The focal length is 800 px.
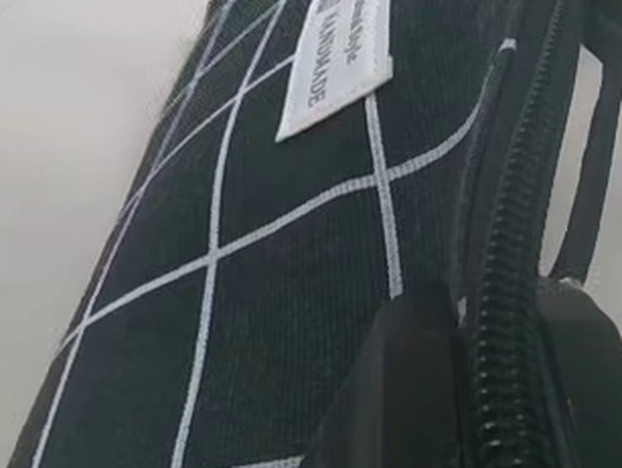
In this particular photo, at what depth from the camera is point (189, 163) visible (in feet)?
0.59

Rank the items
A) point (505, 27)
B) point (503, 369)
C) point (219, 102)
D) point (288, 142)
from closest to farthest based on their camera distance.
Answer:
point (503, 369) → point (505, 27) → point (288, 142) → point (219, 102)

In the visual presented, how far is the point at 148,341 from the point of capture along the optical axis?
0.14 metres

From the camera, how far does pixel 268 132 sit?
0.524ft

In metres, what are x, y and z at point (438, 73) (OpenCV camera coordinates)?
(0.020, -0.025, 0.125)

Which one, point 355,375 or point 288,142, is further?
point 288,142

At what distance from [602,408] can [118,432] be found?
89mm

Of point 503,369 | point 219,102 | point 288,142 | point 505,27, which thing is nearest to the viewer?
point 503,369

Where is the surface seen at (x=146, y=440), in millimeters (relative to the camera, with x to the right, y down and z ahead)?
(-25, 32, 124)

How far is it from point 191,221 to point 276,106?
2.9cm

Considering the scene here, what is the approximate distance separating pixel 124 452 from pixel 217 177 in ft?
0.19

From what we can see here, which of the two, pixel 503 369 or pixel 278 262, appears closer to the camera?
pixel 503 369

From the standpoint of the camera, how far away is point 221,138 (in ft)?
0.57

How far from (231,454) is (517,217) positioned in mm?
54

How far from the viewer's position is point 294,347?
0.11 metres

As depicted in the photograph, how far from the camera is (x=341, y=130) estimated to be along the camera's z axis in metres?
0.14

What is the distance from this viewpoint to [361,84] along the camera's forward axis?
0.467ft

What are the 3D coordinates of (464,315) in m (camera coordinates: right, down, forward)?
(0.015, 0.008, 0.074)

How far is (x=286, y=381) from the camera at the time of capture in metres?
0.11

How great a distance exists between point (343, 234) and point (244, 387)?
0.03 metres

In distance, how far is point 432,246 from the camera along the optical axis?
0.10m

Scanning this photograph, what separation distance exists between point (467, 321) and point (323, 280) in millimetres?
46

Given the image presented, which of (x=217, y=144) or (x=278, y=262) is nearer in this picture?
(x=278, y=262)
